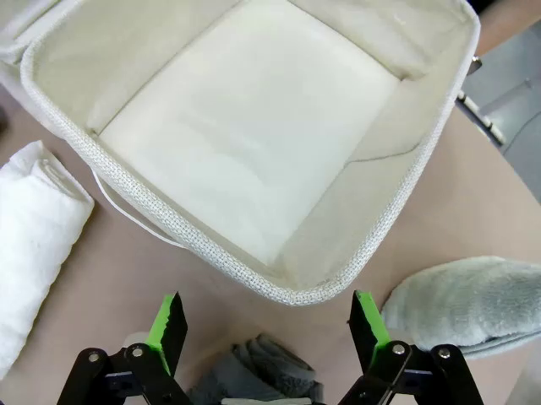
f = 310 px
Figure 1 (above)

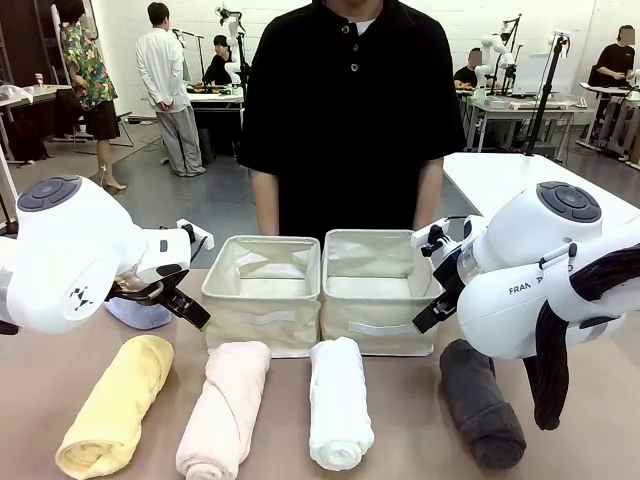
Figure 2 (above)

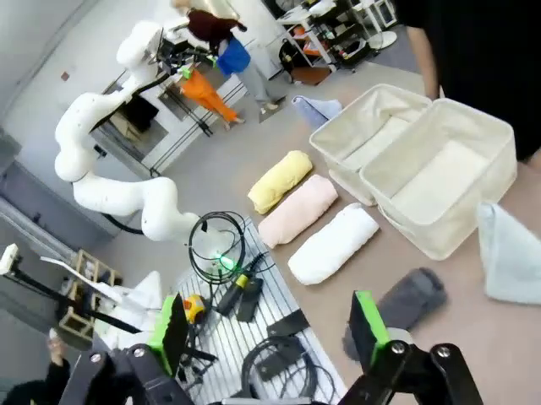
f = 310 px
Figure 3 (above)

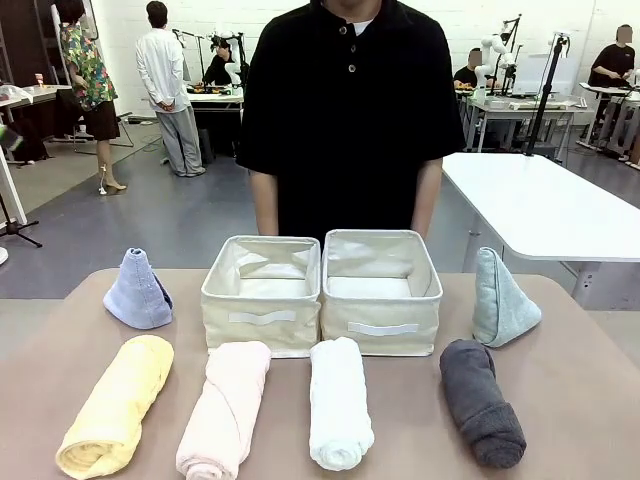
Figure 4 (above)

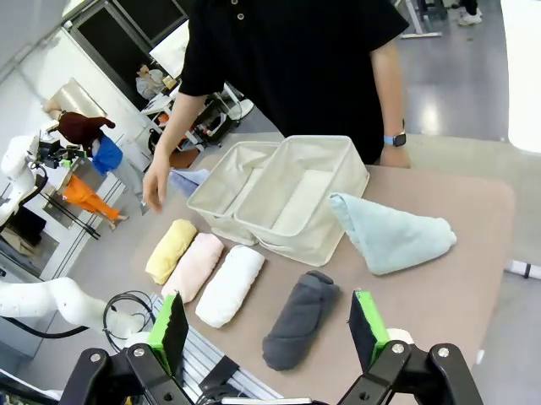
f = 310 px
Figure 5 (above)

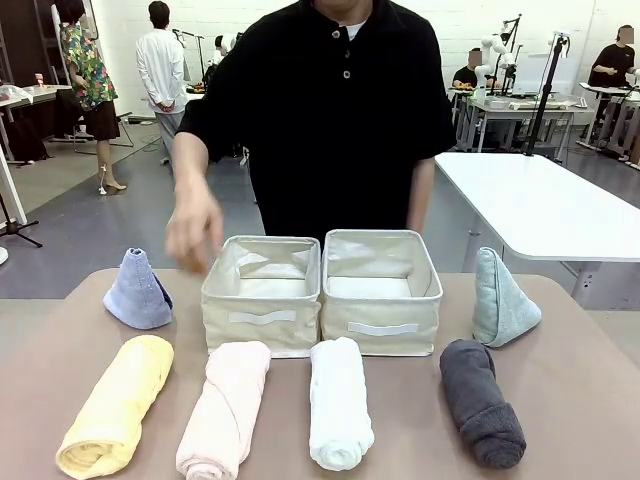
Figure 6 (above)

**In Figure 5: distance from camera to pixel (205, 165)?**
127.5 cm

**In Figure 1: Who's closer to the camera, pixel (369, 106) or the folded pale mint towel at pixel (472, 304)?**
the folded pale mint towel at pixel (472, 304)

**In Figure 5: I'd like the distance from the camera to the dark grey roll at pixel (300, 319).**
55.6 cm

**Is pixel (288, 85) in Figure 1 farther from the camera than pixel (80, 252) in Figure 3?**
no

